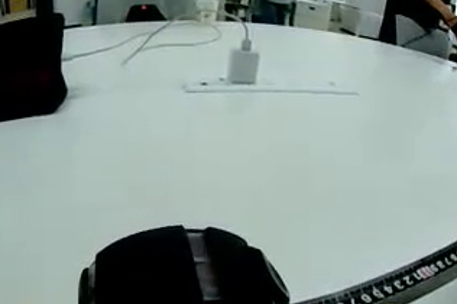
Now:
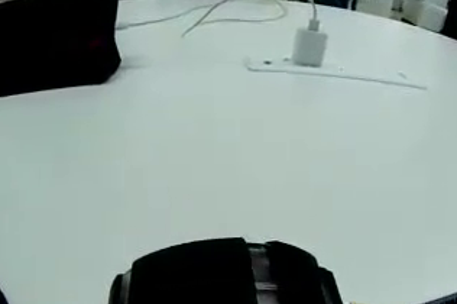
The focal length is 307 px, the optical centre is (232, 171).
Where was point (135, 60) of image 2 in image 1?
[81, 89]
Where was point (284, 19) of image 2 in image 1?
[218, 41]
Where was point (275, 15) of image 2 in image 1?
[210, 37]
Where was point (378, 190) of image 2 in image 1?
[311, 189]
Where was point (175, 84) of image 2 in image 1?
[119, 110]
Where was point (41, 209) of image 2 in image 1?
[6, 232]
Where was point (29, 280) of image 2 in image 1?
[3, 296]
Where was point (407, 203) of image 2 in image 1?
[340, 198]
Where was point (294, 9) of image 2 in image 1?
[228, 30]
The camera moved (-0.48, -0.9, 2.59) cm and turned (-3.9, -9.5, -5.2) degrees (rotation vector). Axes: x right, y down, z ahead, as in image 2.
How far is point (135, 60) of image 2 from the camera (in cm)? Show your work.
In image 1: (81, 89)
Lens distortion: too large to triangulate
Estimated depth ≈ 41.9 cm
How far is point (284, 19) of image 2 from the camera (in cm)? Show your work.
In image 1: (218, 41)
Lens distortion: too large to triangulate
Estimated depth ≈ 66.8 cm
